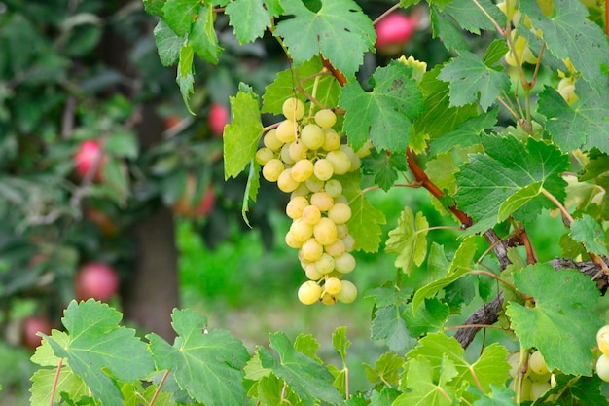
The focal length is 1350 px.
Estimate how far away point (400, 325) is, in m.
1.23
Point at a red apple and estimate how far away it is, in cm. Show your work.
Position in the image: (95, 281)
Edges: (74, 284), (118, 278)
Size in the image = √((118 - 74)² + (284 - 278)²) = 44 px
Actual size ≈ 9.2 cm
Depth = focal length × actual size / size in the image = 1350 × 9.2 / 44 = 282.3 cm
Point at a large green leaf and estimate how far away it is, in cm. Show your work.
Position in the image: (557, 316)
Edges: (536, 264), (581, 374)
Size in the image = √((581 - 536)² + (374 - 264)²) = 119 px
Actual size ≈ 9.7 cm
Depth = focal length × actual size / size in the image = 1350 × 9.7 / 119 = 110.0 cm
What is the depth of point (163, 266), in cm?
300.3
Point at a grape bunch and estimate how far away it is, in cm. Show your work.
Position in the image: (314, 198)
Edges: (295, 98), (334, 303)
Size in the image = √((334 - 295)² + (303 - 98)²) = 209 px
Actual size ≈ 18.8 cm
Depth = focal length × actual size / size in the image = 1350 × 18.8 / 209 = 121.4 cm
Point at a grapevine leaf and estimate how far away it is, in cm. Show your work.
Position in the image: (508, 177)
Edges: (456, 200), (565, 155)
Size in the image = √((565 - 456)² + (200 - 155)²) = 118 px
Actual size ≈ 10.1 cm
Depth = focal length × actual size / size in the image = 1350 × 10.1 / 118 = 115.6 cm
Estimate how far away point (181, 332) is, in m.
1.16
